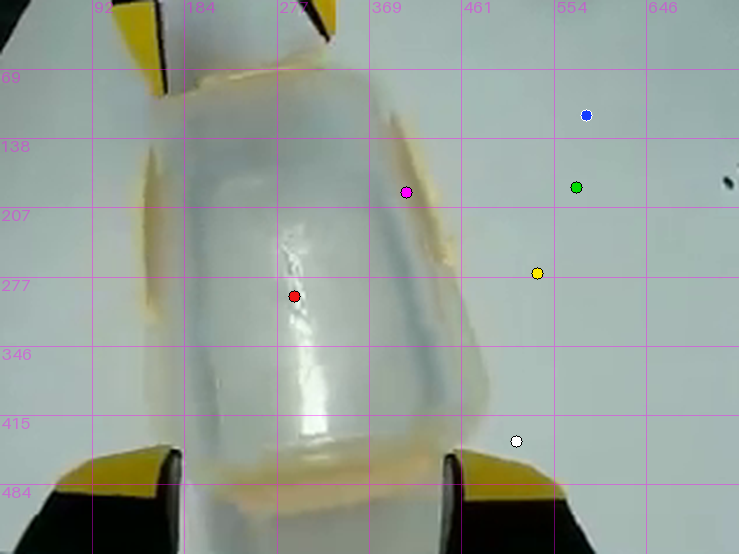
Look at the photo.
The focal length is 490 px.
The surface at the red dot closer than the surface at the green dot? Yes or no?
yes
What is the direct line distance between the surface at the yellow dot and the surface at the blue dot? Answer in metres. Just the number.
0.139
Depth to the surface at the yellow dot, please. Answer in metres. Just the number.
0.252
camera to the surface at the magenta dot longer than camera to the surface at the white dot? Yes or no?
yes
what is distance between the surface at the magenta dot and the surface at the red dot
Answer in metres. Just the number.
0.087
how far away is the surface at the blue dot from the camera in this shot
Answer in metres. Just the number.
0.310
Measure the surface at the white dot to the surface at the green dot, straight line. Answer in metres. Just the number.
0.157
